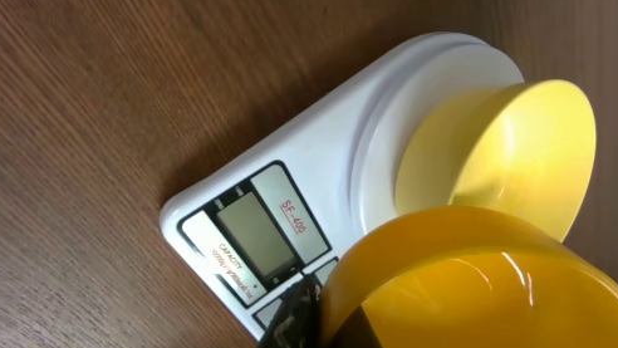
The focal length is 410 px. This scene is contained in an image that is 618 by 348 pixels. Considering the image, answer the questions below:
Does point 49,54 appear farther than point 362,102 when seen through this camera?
No

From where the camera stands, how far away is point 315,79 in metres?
0.21

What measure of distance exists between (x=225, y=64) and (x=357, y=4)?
0.08 meters

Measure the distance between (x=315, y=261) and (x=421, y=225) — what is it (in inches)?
5.64

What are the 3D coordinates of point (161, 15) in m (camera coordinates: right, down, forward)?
(-0.060, -0.064, 0.166)

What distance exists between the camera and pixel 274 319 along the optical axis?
7.6cm

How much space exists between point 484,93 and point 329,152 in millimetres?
78

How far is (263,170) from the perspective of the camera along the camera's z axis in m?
0.19

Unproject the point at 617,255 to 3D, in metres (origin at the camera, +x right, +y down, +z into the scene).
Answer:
(0.440, 0.117, 0.559)

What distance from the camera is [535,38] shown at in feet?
0.97

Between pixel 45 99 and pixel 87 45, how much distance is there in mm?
25

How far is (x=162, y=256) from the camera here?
0.20 metres

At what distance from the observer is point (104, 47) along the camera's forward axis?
0.525 feet

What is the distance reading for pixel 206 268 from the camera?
200 millimetres

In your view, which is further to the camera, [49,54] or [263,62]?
[263,62]

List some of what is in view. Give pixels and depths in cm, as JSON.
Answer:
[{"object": "bowl", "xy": [511, 142], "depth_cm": 24.0}, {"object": "scale", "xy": [305, 187], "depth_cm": 20.3}]

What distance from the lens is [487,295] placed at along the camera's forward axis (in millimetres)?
100

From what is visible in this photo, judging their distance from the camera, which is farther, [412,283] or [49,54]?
[49,54]
